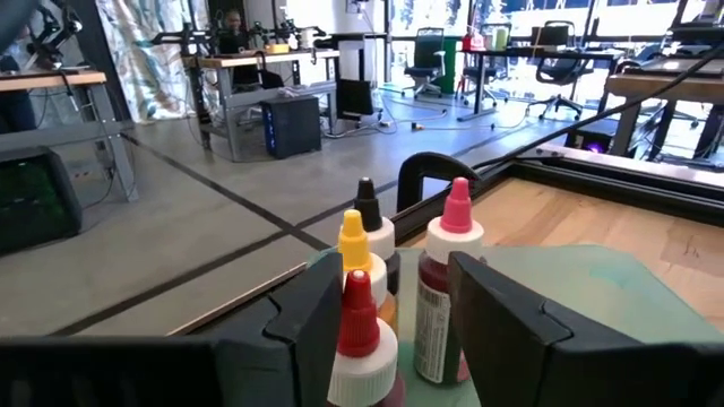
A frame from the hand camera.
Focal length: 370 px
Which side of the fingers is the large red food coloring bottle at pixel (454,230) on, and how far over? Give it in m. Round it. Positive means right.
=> 0.03
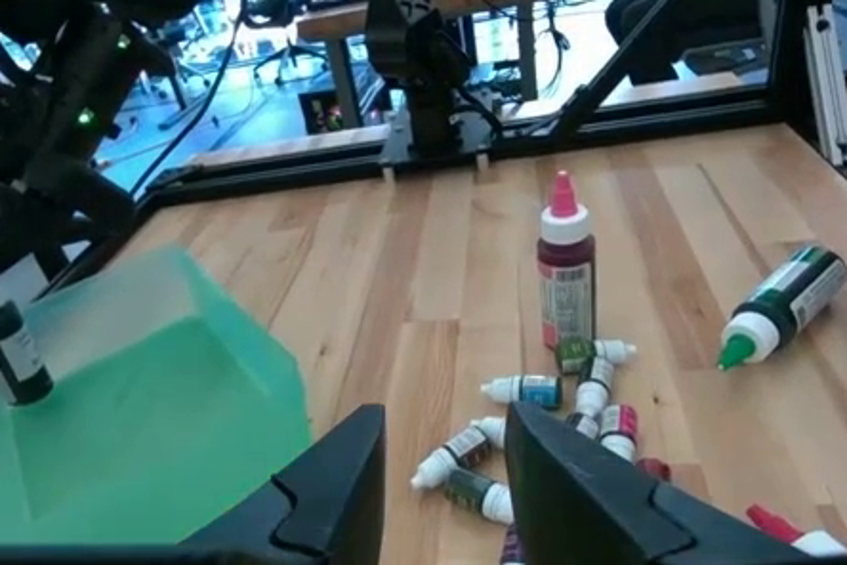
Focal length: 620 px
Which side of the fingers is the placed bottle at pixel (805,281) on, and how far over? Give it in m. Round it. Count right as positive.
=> 0.24
